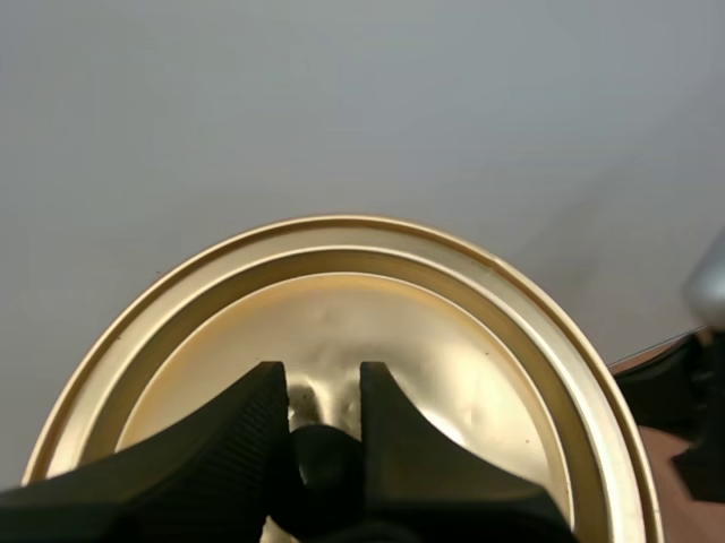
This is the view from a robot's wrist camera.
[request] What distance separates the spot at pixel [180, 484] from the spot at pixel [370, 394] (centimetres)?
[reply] Approximately 4.4 centimetres.
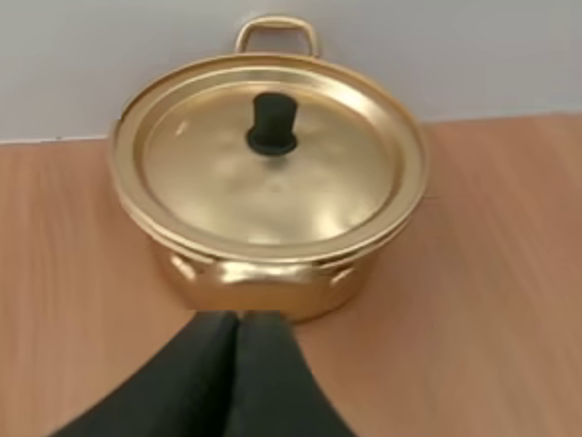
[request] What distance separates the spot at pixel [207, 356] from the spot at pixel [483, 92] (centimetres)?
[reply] Approximately 48.6 centimetres.
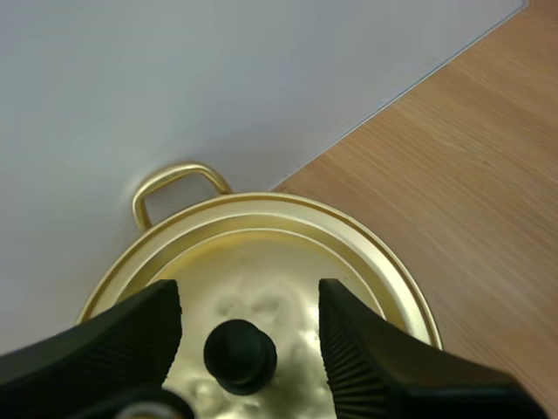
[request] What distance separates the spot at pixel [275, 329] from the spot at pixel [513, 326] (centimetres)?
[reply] Approximately 16.4 centimetres.
